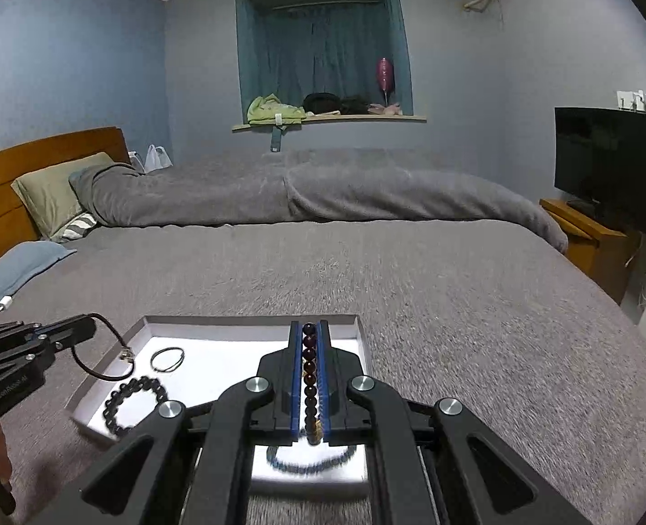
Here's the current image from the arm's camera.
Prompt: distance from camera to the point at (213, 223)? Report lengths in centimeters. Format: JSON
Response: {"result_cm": 80.1}

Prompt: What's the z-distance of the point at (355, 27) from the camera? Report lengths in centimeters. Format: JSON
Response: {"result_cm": 207.6}

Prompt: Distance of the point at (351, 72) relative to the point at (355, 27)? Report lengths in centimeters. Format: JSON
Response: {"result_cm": 54.3}

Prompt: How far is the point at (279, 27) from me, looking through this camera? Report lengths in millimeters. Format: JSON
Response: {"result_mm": 2111}

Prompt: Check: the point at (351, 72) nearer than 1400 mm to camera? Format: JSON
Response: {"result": false}

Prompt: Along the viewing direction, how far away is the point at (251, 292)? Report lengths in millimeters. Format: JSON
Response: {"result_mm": 437}

